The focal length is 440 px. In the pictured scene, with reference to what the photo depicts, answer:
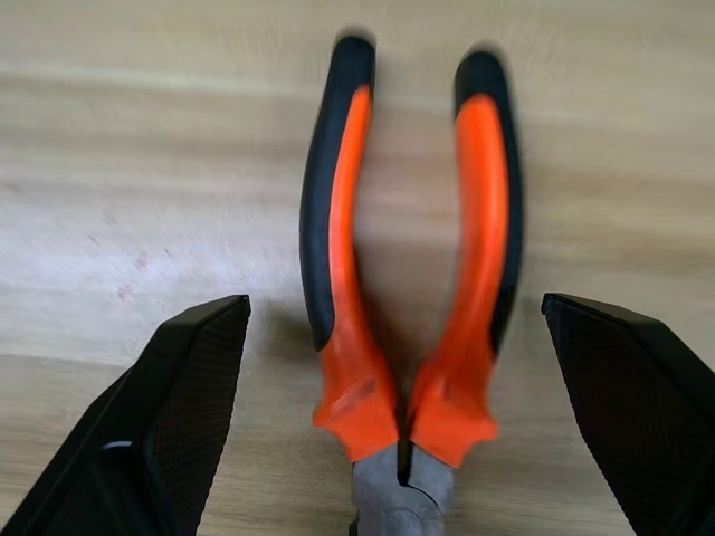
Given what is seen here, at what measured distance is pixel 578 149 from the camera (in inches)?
4.82

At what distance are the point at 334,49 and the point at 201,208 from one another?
0.180 feet

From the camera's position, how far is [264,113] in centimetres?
12.3

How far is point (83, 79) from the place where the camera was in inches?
4.85

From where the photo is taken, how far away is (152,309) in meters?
0.118

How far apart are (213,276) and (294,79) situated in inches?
2.34

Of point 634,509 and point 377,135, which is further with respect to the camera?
point 377,135

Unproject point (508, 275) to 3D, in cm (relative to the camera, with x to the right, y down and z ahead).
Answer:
(3.7, 0.2, 10.4)

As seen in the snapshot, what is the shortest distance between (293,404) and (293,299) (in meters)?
0.027

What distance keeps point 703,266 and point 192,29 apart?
0.521ft

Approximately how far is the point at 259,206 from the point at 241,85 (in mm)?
35

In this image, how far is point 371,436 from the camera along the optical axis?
0.097 m

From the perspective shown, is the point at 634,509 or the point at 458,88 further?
the point at 458,88

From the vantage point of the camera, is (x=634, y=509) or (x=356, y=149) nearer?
(x=634, y=509)

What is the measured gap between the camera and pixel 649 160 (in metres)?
0.124

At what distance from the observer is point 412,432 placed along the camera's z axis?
97 mm

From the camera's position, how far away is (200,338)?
0.243 ft

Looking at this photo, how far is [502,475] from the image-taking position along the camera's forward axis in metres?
0.110

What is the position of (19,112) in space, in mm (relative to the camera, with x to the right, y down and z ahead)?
(-93, -44, 122)

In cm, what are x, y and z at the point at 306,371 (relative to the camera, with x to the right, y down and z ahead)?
(-1.2, 2.7, 11.6)
